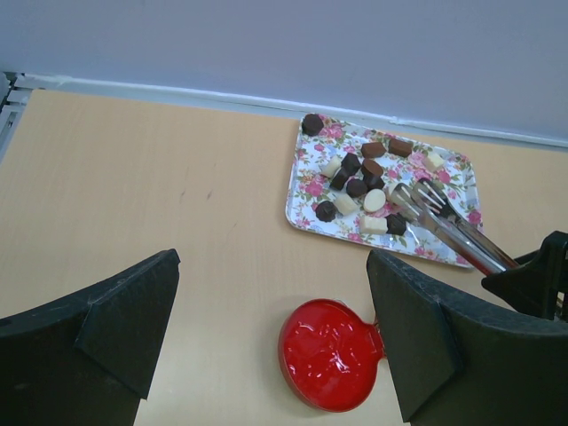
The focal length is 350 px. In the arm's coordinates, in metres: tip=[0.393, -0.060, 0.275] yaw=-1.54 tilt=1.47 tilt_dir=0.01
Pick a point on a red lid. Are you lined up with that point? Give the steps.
Red lid: pixel (330, 351)
Going straight down, the gripper lands at: (231, 364)
Error right in the picture ≈ 0.101 m
Error up in the picture ≈ 0.013 m
Picture right, in the arm's axes = (cos(yaw), sin(yaw)) = (cos(-1.54), sin(-1.54)) = (0.031, -1.000)
Picture up, in the arm's axes = (-sin(yaw), cos(yaw)) = (1.000, 0.031)
Move = error right · picture right + error up · picture up = 0.101 · (0.031, -1.000) + 0.013 · (1.000, 0.031) = (0.016, -0.101) m
Target = tip + move = (0.393, -0.060) + (0.016, -0.101) = (0.409, -0.161) m
Distance to move = √(0.016² + (-0.101)²) = 0.102 m
Lined up (within 0.02 m)? 0.102 ≥ 0.02, so no
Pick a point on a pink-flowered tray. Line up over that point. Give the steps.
Pink-flowered tray: pixel (340, 138)
Going straight down, the gripper lands at: (231, 364)
Error right in the picture ≈ 0.144 m
Error up in the picture ≈ 0.340 m
Picture right, in the arm's axes = (cos(yaw), sin(yaw)) = (cos(-1.54), sin(-1.54)) = (0.031, -1.000)
Picture up, in the arm's axes = (-sin(yaw), cos(yaw)) = (1.000, 0.031)
Move = error right · picture right + error up · picture up = 0.144 · (0.031, -1.000) + 0.340 · (1.000, 0.031) = (0.344, -0.133) m
Target = tip + move = (0.393, -0.060) + (0.344, -0.133) = (0.737, -0.193) m
Distance to move = √(0.344² + (-0.133)²) = 0.369 m
Already lined up (within 0.02 m)? 0.369 ≥ 0.02, so no
